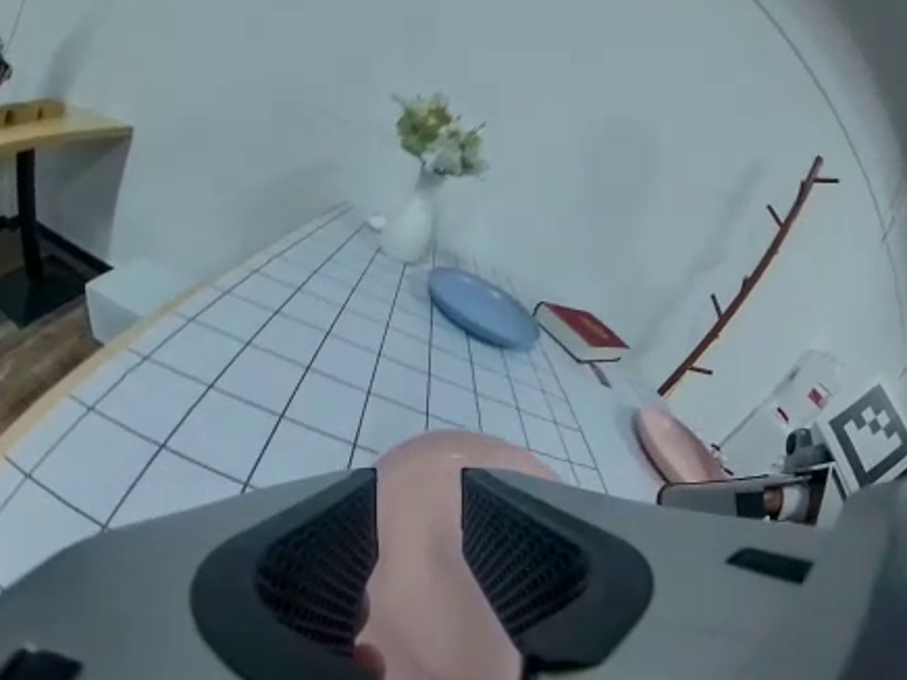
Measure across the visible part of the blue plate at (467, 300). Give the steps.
Real size ≈ 23.8 cm
Edge pixels: (429, 280), (536, 339)
Apparent size = √((536 − 429)² + (339 − 280)²) = 122 px
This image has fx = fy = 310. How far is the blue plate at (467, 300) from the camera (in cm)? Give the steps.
Depth = focal length × real size ÷ apparent size = 310 × 23.8 ÷ 122 = 60.5 cm
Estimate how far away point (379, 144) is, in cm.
82.3
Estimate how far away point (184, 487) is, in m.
0.157
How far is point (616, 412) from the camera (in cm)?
52.3
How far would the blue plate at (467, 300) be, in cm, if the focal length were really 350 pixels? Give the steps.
Depth = focal length × real size ÷ apparent size = 350 × 23.8 ÷ 122 = 68.3 cm
